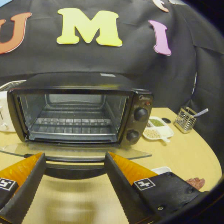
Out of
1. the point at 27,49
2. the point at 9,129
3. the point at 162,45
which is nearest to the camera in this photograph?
the point at 9,129

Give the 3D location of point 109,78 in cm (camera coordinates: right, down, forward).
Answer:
(-0.2, -12.2, 35.9)

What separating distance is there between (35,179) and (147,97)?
26.9cm

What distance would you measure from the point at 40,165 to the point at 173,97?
95.9 centimetres

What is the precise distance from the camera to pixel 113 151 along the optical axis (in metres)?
0.337

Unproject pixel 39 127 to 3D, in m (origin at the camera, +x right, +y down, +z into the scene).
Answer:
(-0.207, 0.055, 0.289)

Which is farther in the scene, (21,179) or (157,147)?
(157,147)

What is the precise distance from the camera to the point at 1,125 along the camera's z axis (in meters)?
0.259

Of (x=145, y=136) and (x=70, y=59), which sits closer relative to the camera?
(x=145, y=136)

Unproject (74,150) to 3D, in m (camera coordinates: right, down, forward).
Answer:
(-0.101, 0.129, 0.306)

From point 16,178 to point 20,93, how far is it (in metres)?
0.212

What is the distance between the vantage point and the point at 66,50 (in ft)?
1.598

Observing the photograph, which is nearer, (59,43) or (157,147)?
(157,147)

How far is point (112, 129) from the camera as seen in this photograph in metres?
0.351

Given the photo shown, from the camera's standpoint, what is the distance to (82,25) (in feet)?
1.471

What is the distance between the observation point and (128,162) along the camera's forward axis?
0.401 feet

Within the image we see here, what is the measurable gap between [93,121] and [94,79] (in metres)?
0.159

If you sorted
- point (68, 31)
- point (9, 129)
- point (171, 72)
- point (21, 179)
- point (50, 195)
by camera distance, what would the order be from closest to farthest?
point (21, 179), point (50, 195), point (9, 129), point (68, 31), point (171, 72)

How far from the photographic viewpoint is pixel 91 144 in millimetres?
308

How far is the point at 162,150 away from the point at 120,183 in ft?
1.106

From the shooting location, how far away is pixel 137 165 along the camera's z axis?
4.45 inches

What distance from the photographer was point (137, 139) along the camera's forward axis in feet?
1.047

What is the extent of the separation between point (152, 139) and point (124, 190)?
0.370 m
